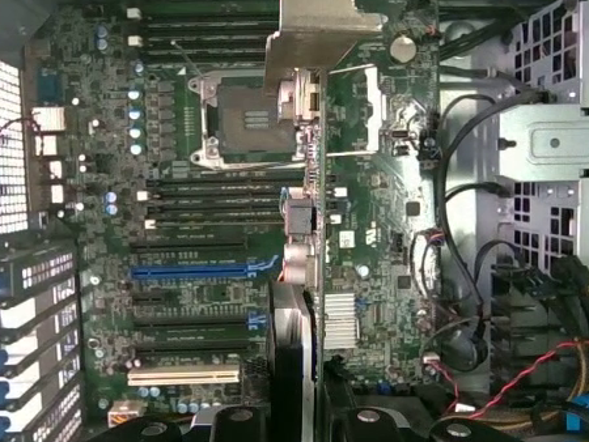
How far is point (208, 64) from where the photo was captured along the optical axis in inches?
15.33

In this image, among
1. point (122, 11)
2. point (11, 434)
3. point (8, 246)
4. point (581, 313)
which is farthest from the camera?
point (122, 11)

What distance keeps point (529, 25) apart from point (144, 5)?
28.8 cm

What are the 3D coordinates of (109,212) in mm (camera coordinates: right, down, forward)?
(-141, -6, 385)

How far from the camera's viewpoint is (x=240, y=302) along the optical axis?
0.405 meters

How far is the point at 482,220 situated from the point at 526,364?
0.127 metres

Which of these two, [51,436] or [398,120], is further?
[398,120]

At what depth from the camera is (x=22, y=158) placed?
34.8 cm

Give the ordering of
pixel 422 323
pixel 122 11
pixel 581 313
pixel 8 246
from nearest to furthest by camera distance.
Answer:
pixel 8 246
pixel 581 313
pixel 122 11
pixel 422 323

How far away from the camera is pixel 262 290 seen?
1.328 feet

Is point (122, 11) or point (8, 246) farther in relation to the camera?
point (122, 11)

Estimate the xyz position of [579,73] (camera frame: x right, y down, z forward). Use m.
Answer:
(0.181, -0.094, 0.333)

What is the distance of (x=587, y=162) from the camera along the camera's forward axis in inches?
13.13

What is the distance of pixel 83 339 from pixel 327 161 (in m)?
0.239

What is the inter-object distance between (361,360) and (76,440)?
22.7 cm

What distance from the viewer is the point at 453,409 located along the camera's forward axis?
14.86 inches

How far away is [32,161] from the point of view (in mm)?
358

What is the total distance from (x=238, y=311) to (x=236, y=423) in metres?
0.307

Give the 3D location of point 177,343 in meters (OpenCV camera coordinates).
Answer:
(-0.093, 0.097, 0.404)

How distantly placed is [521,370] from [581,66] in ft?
0.658

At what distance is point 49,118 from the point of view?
356mm

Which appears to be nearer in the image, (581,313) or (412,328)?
(581,313)

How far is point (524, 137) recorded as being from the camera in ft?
1.084
